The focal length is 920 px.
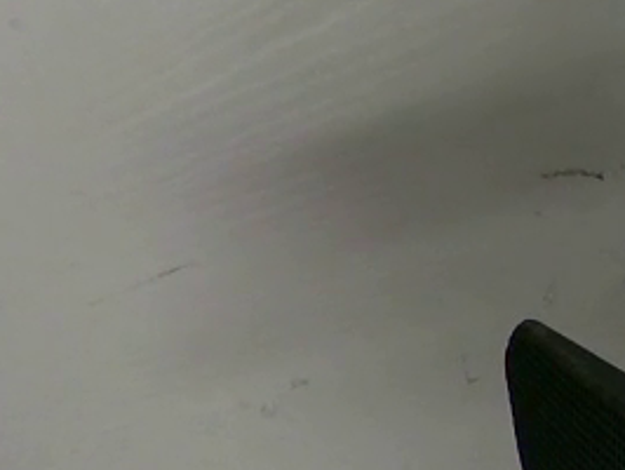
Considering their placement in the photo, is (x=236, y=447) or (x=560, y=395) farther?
(x=236, y=447)

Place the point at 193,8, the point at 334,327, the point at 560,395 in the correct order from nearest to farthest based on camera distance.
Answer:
the point at 560,395
the point at 193,8
the point at 334,327

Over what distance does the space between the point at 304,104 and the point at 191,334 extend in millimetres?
83

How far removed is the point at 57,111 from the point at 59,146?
0.010 metres

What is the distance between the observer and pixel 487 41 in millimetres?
222

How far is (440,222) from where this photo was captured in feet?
0.811

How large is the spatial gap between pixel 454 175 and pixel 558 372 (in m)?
0.120

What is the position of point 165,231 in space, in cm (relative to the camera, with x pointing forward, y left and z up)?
(25.9, 4.2, 0.1)

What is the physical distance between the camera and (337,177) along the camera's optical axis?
9.61 inches

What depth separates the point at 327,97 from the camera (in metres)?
0.234

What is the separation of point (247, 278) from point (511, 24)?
10.0 centimetres

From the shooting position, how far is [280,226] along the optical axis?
253 mm

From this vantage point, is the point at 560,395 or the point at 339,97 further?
the point at 339,97

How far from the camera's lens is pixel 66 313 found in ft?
0.910

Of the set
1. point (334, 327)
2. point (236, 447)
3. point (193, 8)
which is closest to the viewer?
point (193, 8)

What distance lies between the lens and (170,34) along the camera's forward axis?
9.05 inches

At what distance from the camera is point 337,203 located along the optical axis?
0.248m

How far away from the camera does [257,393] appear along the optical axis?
284 mm

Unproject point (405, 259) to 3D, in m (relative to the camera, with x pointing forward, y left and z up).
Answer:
(0.254, -0.025, -0.007)

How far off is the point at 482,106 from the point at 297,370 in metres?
0.098

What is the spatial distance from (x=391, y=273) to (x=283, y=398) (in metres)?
0.057

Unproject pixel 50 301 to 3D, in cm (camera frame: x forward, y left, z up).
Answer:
(27.6, 8.0, -2.0)
